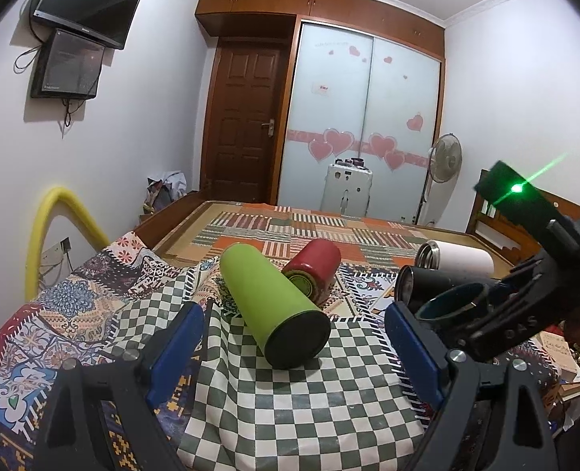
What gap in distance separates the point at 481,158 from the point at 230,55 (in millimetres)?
2758

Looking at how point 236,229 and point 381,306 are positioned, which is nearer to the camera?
point 381,306

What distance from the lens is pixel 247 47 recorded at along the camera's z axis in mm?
2199

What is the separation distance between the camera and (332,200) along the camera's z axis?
1901 millimetres

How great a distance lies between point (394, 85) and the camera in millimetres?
1859

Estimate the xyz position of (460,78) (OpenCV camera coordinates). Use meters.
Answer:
(1.570, -1.465, 1.515)

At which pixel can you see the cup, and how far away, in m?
[452,303], 0.184 m

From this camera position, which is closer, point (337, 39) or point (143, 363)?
point (143, 363)

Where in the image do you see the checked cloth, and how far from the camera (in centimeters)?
(294, 399), 16.8 centimeters

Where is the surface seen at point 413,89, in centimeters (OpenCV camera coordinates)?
(118.3, -141.9, 185.5)

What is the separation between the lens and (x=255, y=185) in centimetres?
276.9

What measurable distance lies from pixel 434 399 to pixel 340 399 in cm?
13.6

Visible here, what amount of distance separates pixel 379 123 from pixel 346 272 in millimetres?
2072

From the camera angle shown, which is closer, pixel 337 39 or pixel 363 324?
pixel 363 324

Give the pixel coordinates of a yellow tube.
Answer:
(42, 235)

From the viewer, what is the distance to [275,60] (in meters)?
2.26

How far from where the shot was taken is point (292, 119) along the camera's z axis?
6.589ft

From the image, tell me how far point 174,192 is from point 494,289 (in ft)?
6.30

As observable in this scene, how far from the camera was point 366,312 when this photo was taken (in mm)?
295

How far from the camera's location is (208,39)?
6.772ft
